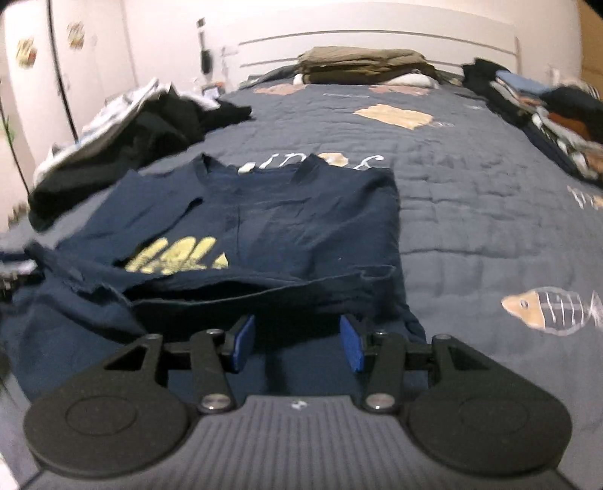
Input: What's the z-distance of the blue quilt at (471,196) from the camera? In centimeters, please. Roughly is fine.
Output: 32 cm
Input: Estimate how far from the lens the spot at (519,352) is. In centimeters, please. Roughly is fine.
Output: 15 cm
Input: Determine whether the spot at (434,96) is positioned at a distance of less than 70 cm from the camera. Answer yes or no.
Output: no
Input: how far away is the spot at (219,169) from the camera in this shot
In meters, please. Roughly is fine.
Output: 0.44 m
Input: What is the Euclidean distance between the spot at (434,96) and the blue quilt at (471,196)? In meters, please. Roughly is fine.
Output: 0.86 m
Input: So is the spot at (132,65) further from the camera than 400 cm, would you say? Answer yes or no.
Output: no
